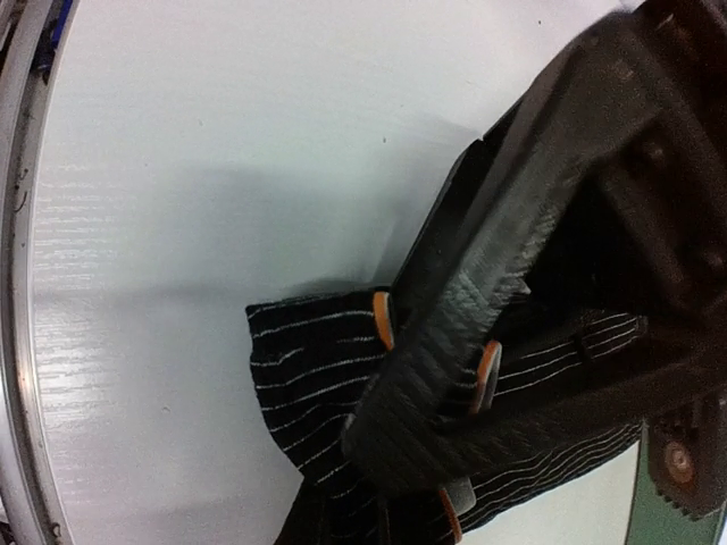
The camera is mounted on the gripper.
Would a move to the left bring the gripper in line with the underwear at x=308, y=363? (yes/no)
yes
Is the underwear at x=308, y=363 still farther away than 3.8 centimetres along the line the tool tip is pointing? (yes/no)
no
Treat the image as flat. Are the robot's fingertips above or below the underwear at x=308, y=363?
below
